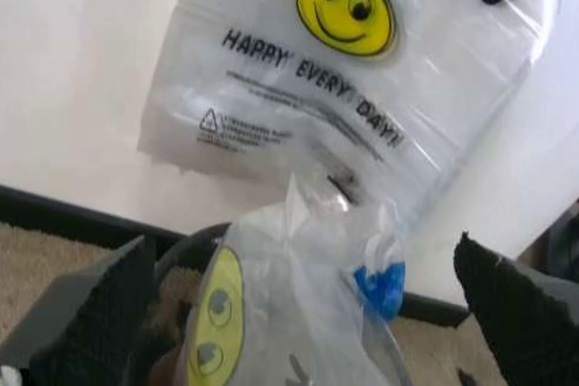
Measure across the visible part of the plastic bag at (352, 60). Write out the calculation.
Physical span: about 30.4 cm
Edges: (174, 14), (502, 100)
Span in pixels = sqrt((502 - 174)^2 + (100 - 14)^2) = 339 px
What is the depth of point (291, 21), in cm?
35.4
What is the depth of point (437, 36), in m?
0.362
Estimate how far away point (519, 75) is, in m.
0.346
